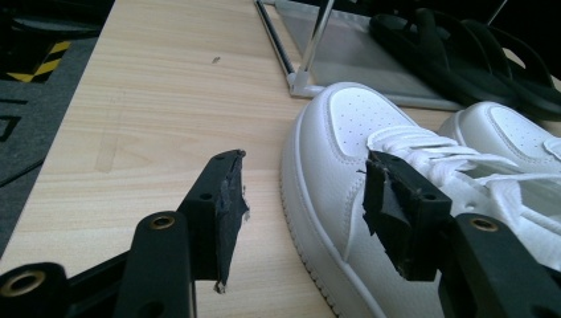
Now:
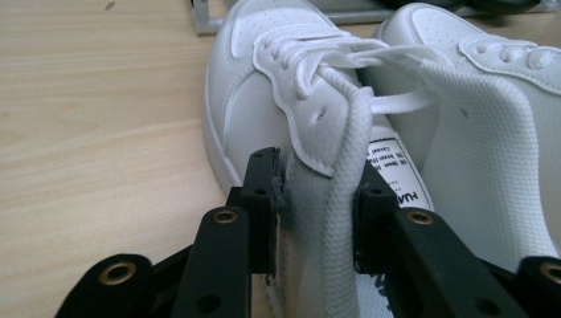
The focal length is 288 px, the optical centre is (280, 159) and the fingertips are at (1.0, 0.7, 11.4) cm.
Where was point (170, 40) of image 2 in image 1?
[267, 96]
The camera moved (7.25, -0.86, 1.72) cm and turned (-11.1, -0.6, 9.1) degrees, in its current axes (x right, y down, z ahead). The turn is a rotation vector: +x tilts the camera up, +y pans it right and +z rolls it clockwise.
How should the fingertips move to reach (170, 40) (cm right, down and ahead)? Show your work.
In image 1: (267, 96)
Lens distortion: small
Corrected for the turn = (267, 96) rotated by (11.1, 0.6, -9.1) degrees = (254, 37)
Shift in x = 254 - 170 = 84 px
Pixels from centre = 254 - 280 = -26 px
Depth = (focal length · move right - pixels from centre · move ahead) / shift = (288 · 7.25 - (-26) · 1.72) / 84 = (2088 - (-44.72)) / 84 = 2132.72 / 84 = 25.4 cm
Right of the camera = (x - centre x) · depth / focal length = (170 - 280) · 25.4 / 288 = -9.7 cm
Down from the camera = (y - centre y) · depth / focal length = (40 - 159) · 25.4 / 288 = -10.5 cm
Offset = (right, down, depth) - fingertips = (-9.7, -10.5, 25.4) - (1.0, 0.7, 11.4) = (-10.7, -11.2, 14.0) cm
Is that point where the fingertips would close? no
